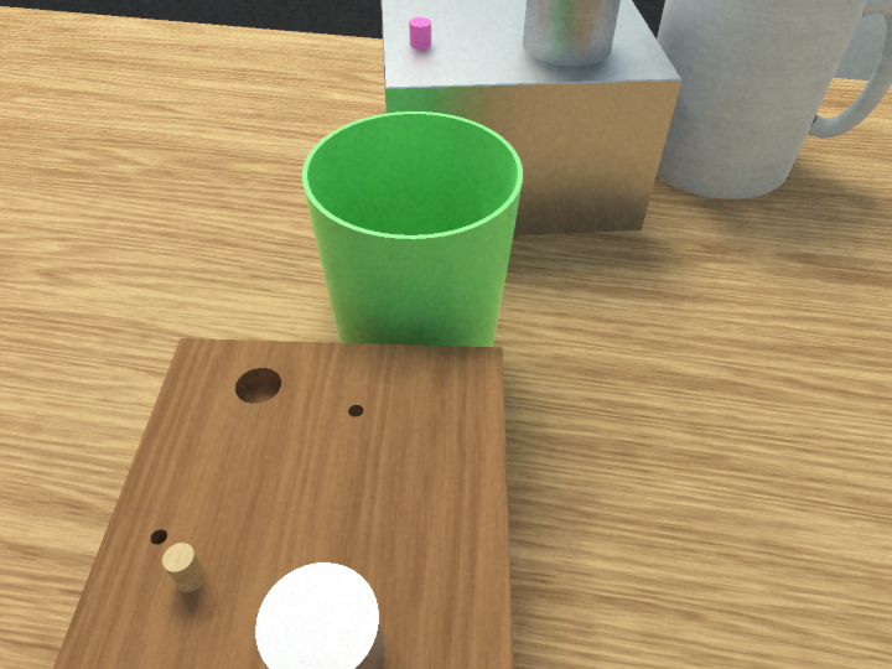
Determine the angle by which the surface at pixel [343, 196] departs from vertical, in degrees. ~3°
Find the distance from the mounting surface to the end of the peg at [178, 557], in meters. ~0.011 m
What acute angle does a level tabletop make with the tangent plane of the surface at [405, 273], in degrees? ~87°
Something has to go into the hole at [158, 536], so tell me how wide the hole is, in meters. ~0.004 m
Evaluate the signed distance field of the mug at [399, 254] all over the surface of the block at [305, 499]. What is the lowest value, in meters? ~0.012 m
